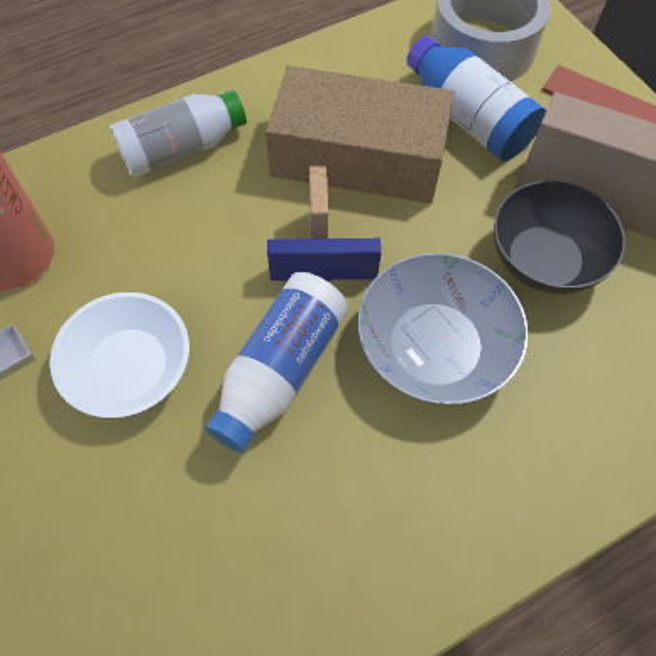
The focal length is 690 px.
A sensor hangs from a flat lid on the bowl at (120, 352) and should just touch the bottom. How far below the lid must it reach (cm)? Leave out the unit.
2.0
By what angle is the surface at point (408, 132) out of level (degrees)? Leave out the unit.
0
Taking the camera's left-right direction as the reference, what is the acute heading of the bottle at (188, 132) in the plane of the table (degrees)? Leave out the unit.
28
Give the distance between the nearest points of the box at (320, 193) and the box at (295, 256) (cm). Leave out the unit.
0.9
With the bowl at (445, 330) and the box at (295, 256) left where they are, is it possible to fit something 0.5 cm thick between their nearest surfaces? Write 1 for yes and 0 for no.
1
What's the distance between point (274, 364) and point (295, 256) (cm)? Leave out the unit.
9.2
